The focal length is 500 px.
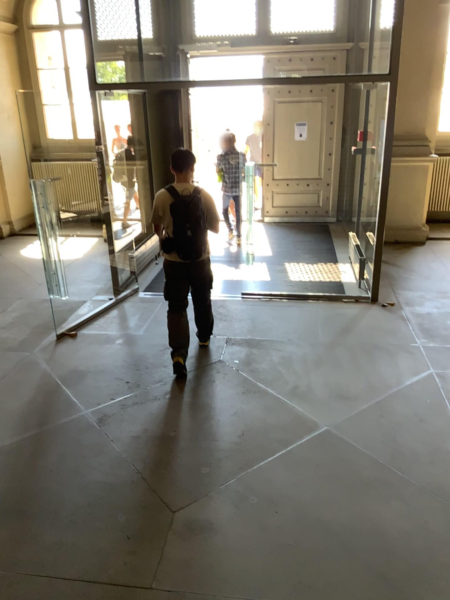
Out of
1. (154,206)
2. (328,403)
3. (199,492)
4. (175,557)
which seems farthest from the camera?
(154,206)

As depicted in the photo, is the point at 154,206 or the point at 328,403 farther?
the point at 154,206

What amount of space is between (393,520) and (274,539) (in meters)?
0.66

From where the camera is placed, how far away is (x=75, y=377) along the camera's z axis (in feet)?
13.5

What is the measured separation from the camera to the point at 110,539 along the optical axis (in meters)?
2.61

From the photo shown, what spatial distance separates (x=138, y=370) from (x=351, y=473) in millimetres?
1979

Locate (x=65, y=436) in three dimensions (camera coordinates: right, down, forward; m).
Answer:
(-1.08, 0.97, 3.41)

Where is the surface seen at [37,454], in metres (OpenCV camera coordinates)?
(-1.20, 1.04, 3.22)

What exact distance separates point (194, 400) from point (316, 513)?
1354mm

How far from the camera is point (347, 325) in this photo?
4945 millimetres

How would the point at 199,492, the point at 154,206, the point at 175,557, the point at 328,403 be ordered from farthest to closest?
1. the point at 154,206
2. the point at 328,403
3. the point at 199,492
4. the point at 175,557

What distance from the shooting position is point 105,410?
3701mm

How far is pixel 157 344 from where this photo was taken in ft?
15.4

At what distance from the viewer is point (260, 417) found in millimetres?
3594

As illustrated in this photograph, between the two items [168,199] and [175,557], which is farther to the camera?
[168,199]

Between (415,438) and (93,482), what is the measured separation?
2.07m

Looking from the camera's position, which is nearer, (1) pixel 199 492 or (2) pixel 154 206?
(1) pixel 199 492

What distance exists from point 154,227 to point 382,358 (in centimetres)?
223

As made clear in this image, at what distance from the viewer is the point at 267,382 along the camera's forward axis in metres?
4.03

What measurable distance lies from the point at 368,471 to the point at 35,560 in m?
1.91

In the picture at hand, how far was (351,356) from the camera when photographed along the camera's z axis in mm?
4379

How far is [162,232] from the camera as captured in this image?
401 centimetres

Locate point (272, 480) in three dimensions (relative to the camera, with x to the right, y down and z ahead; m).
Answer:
(0.28, 1.11, 2.98)
